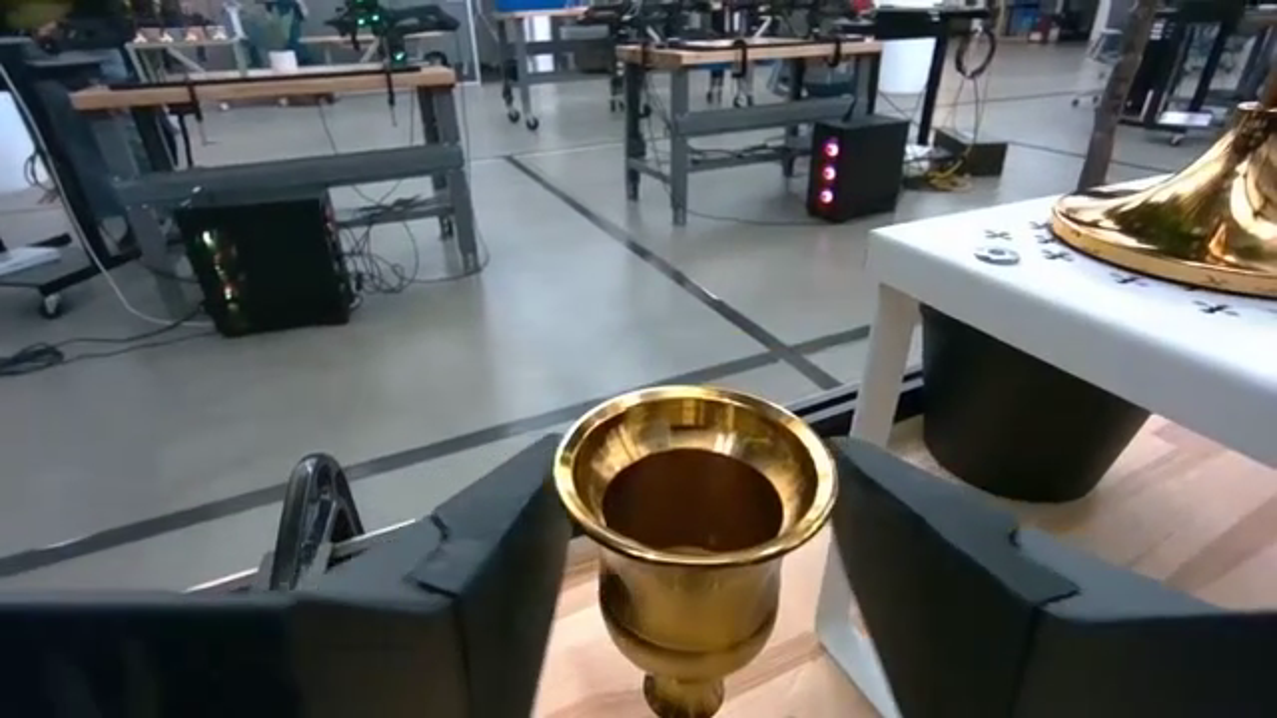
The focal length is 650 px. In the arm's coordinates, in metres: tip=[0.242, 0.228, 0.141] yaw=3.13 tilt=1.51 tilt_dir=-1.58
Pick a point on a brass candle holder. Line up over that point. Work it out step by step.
Brass candle holder: at (695, 497)
Where the gripper would land: (703, 478)
Gap right in the picture ~ -0.002 m
Gap up in the picture ~ -0.008 m
Picture right, in the arm's axes = (cos(yaw), sin(yaw)) = (cos(3.13), sin(3.13)) = (-1.000, 0.012)
Picture up, in the arm's axes = (-sin(yaw), cos(yaw)) = (-0.012, -1.000)
Move = gap right * picture right + gap up * picture up = -0.002 * (-1.000, 0.012) + (-0.008) * (-0.012, -1.000) = (0.002, 0.008) m
New position = tip + move = (0.242, 0.228) + (0.002, 0.008) = (0.244, 0.236) m
Length of the move = sqrt(0.002**2 + 0.008**2) = 0.008 m
Already lined up (within 0.02 m)? 0.008 < 0.02, so yes
